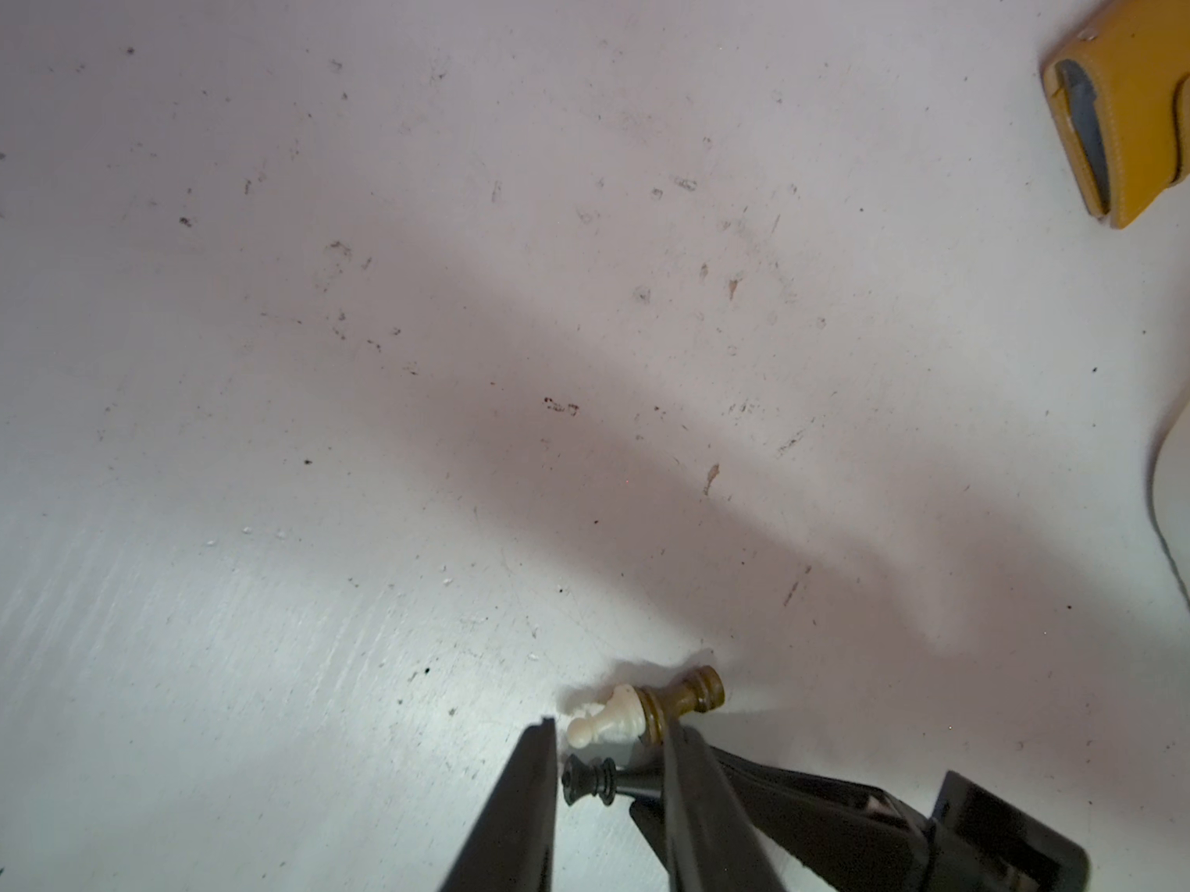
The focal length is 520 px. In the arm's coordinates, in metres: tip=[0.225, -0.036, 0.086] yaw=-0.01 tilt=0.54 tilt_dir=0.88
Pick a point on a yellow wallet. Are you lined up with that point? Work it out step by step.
Yellow wallet: pixel (1142, 79)
Where the gripper would land: (522, 617)
Error right in the picture ≈ 0.263 m
Error up in the picture ≈ 0.195 m
Picture right, in the arm's axes = (cos(yaw), sin(yaw)) = (cos(-0.01), sin(-0.01)) = (1.000, -0.010)
Picture up, in the arm's axes = (-sin(yaw), cos(yaw)) = (0.010, 1.000)
Move = error right × picture right + error up × picture up = 0.263 × (1.000, -0.010) + 0.195 × (0.010, 1.000) = (0.265, 0.192) m
Goal = tip + move = (0.225, -0.036) + (0.265, 0.192) = (0.490, 0.156) m
Length of the move = √(0.265² + 0.192²) = 0.327 m
Lined up (within 0.02 m)? 0.327 ≥ 0.02, so no
